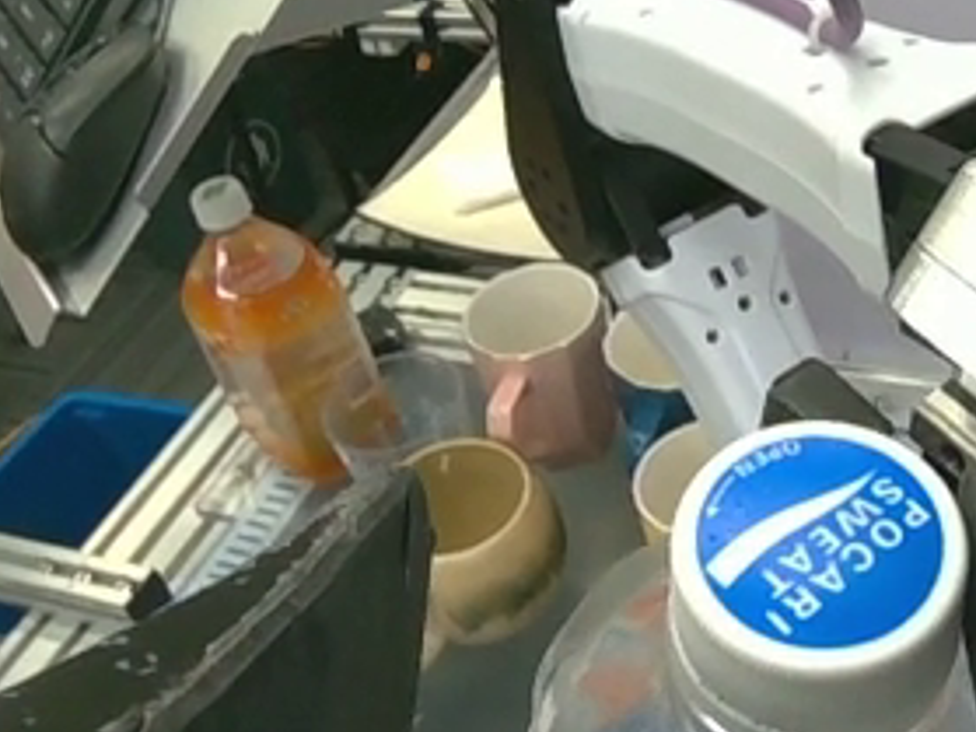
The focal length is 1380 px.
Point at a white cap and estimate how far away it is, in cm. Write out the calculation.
Position in the image: (816, 555)
Endpoints: (673, 597), (960, 597)
Size in pixels = 960 − 673 = 287 px
True size ≈ 2.6 cm
Depth = focal length × true size / size in pixels = 1380 × 2.6 / 287 = 12.5 cm
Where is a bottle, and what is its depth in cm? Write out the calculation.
Position in the image: (267, 302)
Endpoints: (204, 182), (325, 423)
Size in pixels = √((325 − 204)² + (423 − 182)²) = 270 px
True size ≈ 16.3 cm
Depth = focal length × true size / size in pixels = 1380 × 16.3 / 270 = 83.3 cm
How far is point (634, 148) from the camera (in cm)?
50.4
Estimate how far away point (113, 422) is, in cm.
152.2
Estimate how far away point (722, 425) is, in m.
0.543
